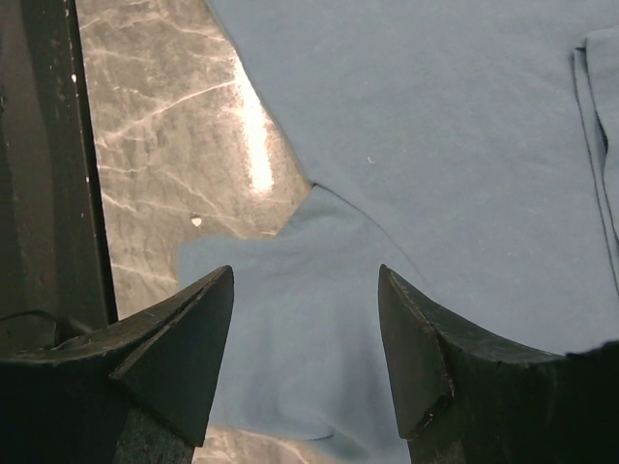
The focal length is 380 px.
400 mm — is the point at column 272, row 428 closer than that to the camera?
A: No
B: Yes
B

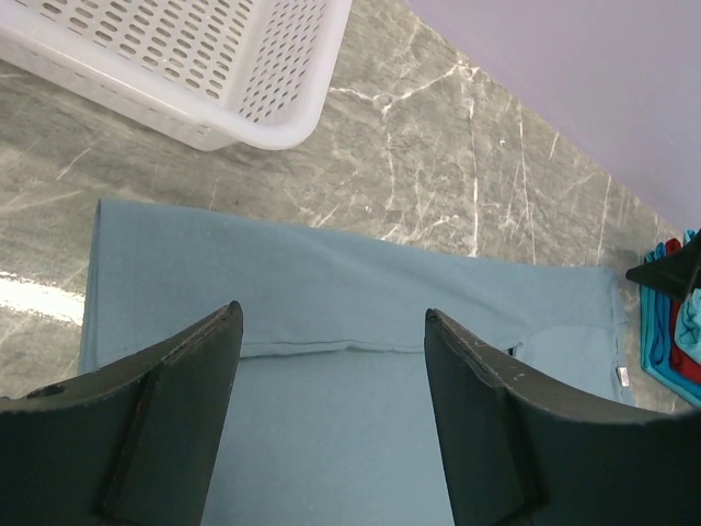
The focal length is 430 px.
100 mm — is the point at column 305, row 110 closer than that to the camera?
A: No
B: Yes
A

